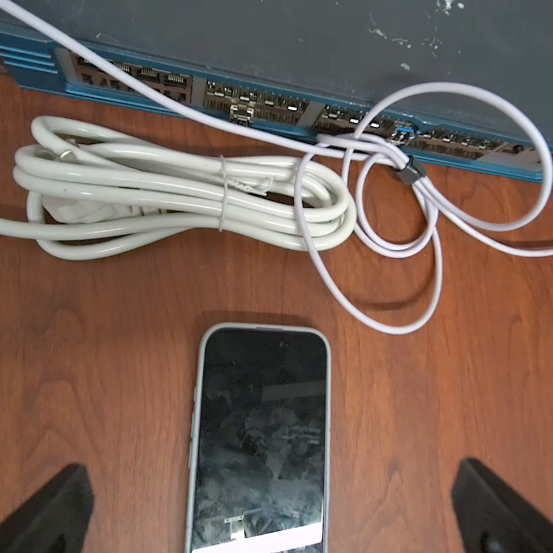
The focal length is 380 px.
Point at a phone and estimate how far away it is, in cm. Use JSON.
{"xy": [260, 425], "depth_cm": 20.3}
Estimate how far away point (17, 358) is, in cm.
18.8
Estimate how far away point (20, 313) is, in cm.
19.1
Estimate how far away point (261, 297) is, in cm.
22.5
